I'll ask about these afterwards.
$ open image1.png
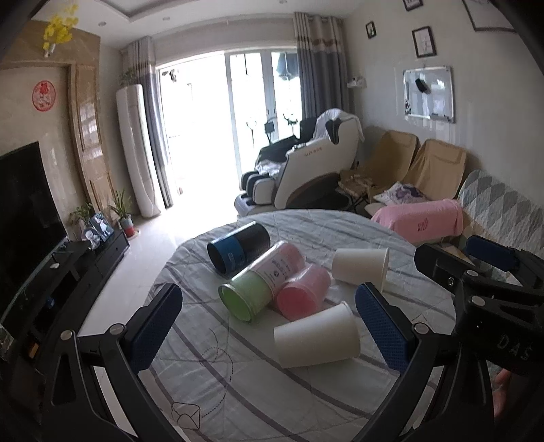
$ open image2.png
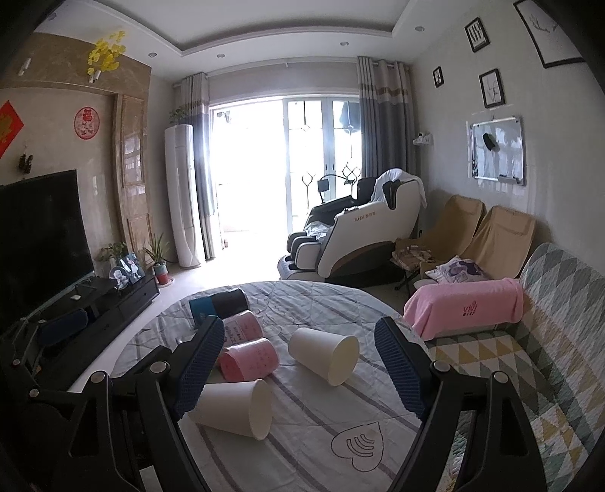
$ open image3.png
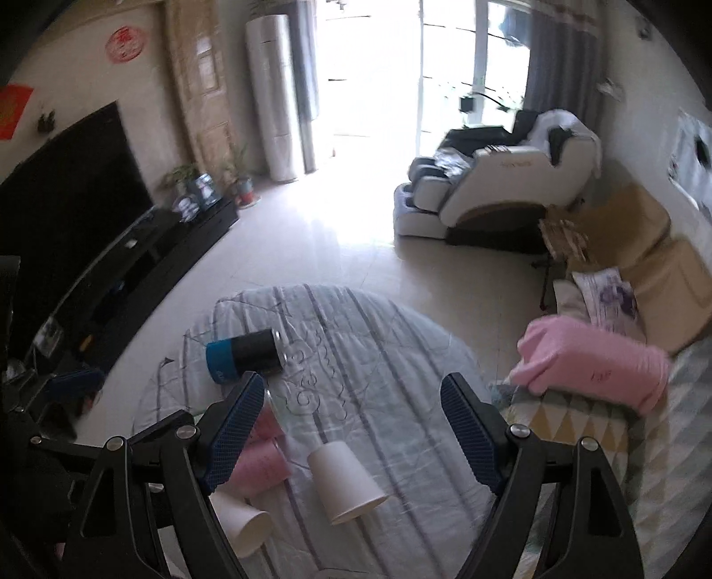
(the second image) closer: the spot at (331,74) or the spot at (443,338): The spot at (443,338)
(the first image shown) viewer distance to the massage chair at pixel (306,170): 179 centimetres
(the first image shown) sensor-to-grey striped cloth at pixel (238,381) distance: 20 centimetres
